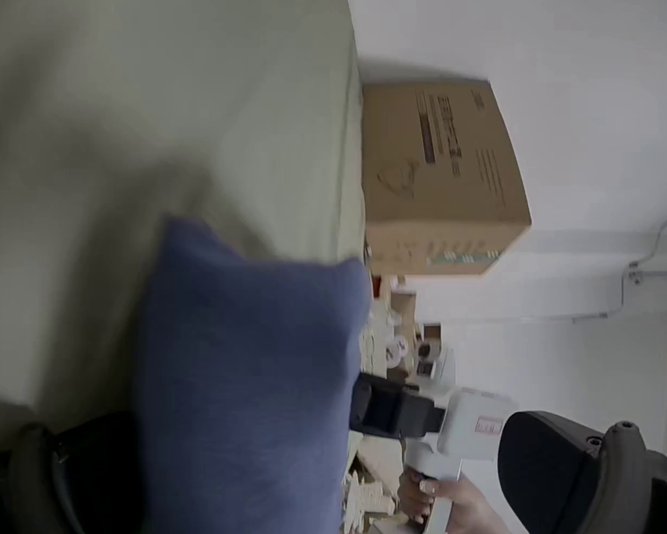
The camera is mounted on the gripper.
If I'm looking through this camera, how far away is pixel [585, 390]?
235.2 centimeters
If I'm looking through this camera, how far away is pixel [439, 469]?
24.8 centimeters
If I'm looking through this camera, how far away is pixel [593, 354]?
243.9 centimeters
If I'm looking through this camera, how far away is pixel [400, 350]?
96.3 centimeters
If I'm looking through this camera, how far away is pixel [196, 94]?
9.2 centimeters
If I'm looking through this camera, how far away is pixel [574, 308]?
253.2 centimeters
